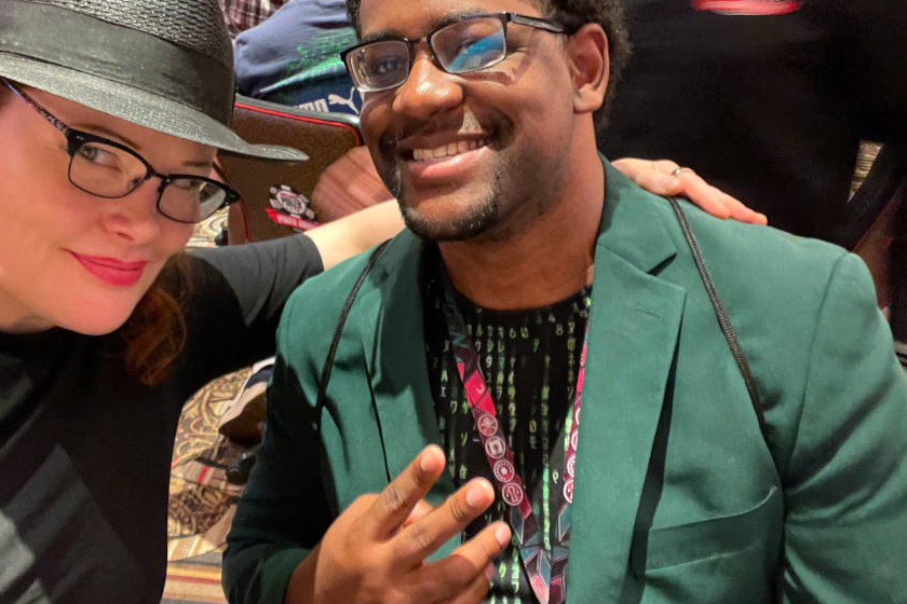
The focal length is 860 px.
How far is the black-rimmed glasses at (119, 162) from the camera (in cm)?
57.3
